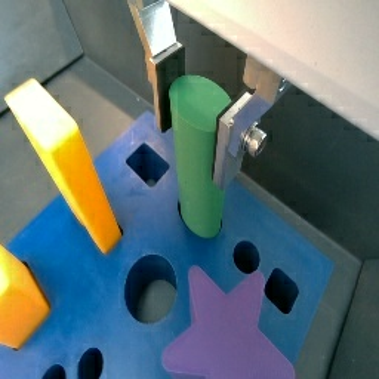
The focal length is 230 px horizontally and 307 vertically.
Prompt: Can you tell how far point (114, 175) is from the camera in millimeters? A rough figure will do. Number only.
Response: 241

Prompt: 100 millimetres — is the purple star peg near (222, 339) closer than that to the camera? Return a boolean.
Response: True

Prompt: Given point (333, 321) and point (375, 126), return the one farther from the camera.
Response: point (333, 321)

Prompt: What distance separates point (150, 267) from the camera in millimeters? A rough figure will do. Number only.
Response: 217

